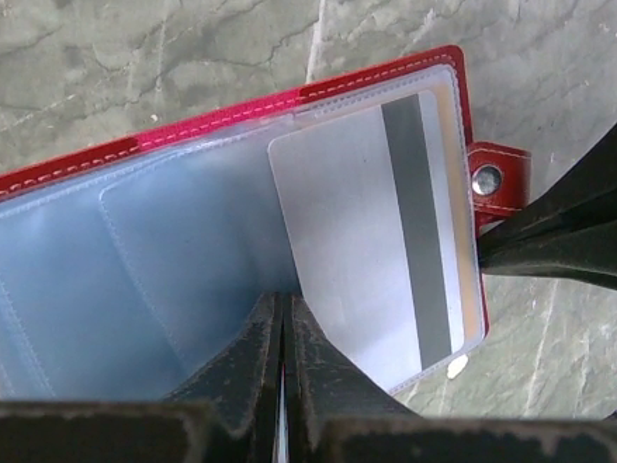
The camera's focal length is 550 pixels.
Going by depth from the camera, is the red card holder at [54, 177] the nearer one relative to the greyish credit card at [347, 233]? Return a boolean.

true

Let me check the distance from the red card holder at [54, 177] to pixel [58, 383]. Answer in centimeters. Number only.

4.6

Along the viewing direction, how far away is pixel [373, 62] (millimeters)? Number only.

159

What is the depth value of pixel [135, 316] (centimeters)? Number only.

12.7

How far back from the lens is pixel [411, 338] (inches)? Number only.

6.7

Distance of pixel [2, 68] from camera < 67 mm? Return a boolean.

false

